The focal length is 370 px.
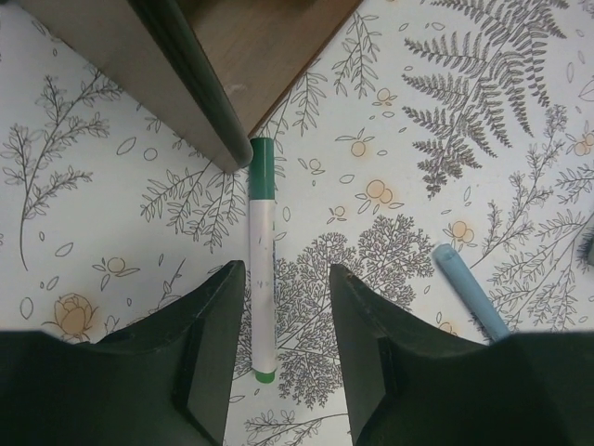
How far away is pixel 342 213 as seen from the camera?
0.199m

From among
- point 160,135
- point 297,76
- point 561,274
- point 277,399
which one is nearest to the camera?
point 297,76

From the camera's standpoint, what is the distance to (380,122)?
0.661 feet

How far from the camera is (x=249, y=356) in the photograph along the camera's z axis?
191mm

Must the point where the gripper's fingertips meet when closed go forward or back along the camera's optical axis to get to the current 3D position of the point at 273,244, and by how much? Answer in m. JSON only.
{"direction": "forward", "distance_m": 0.041}

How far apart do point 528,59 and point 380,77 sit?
10.3cm

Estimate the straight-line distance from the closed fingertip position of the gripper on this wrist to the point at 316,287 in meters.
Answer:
0.052

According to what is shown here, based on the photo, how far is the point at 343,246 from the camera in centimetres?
20.0

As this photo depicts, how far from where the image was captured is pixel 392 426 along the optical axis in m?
0.066

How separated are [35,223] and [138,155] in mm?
55

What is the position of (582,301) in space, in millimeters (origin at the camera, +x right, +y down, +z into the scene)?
(198, 51, 243)

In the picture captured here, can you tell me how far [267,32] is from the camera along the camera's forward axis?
5.50 inches

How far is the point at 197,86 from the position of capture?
9.1 cm

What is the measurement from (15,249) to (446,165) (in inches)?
8.92

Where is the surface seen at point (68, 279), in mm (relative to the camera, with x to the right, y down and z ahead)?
(-103, 25, 168)

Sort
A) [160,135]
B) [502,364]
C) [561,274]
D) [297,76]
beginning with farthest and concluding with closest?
[561,274], [160,135], [297,76], [502,364]

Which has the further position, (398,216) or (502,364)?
(398,216)

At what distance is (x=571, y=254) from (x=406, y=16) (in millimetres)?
186

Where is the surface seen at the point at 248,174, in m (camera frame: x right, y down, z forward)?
(-0.021, -0.026, 0.186)

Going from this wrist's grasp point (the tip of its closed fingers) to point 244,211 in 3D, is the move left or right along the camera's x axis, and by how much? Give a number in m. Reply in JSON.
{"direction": "left", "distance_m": 0.022}

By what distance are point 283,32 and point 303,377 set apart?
168mm

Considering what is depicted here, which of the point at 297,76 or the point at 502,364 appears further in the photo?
the point at 297,76

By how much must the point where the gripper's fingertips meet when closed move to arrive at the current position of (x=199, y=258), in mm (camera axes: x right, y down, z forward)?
(-44, -2, 32)

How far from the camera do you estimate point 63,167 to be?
165 millimetres

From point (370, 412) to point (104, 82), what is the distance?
0.174 meters

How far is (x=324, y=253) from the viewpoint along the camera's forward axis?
0.648 ft

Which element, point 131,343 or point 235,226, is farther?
point 235,226
